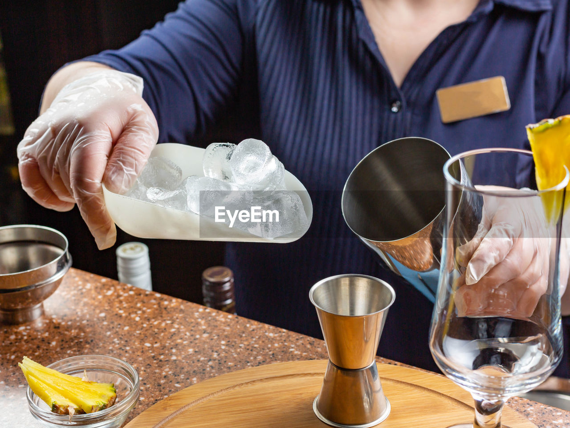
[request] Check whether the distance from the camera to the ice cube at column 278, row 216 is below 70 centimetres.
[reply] yes
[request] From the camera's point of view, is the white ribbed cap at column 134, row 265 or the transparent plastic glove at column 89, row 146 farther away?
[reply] I'd go with the white ribbed cap.
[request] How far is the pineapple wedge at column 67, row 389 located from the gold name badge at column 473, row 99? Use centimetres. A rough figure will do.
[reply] About 44 centimetres.
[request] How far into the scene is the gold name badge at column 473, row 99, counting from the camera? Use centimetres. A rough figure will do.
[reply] Maybe 73 centimetres.
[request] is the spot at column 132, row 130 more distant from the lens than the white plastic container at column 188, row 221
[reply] yes
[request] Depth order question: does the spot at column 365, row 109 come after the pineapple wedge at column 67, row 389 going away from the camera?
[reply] yes
